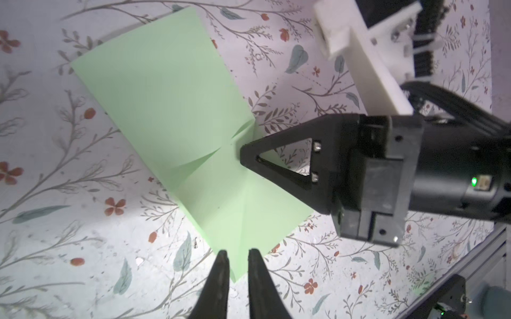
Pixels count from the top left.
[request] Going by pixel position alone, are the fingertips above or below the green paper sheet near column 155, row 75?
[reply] below
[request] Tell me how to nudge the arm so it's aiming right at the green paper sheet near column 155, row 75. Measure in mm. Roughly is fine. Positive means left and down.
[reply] [+64, -79]
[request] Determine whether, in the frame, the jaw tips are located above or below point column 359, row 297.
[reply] above
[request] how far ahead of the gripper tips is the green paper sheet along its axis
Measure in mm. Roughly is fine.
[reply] 91
